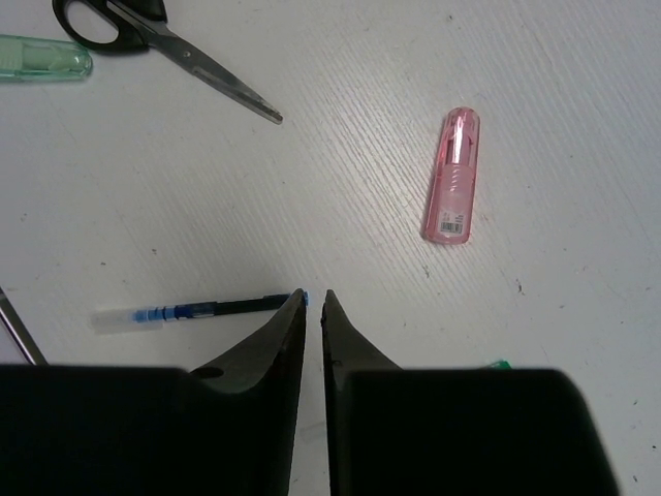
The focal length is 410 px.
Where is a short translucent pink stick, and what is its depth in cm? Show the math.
Pixel: (452, 176)
Opposite edges: (445, 244), (459, 107)
Apparent span = √((459 - 445)² + (244 - 107)²) = 138 px
True span ≈ 8.5 cm
Depth = focal length · true span / apparent span = 410 · 8.5 / 138 = 25.3 cm
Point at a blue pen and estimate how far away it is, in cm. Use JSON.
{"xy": [196, 309], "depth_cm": 25.8}
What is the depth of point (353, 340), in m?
0.097
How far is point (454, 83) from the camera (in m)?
0.257
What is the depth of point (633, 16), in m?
0.254
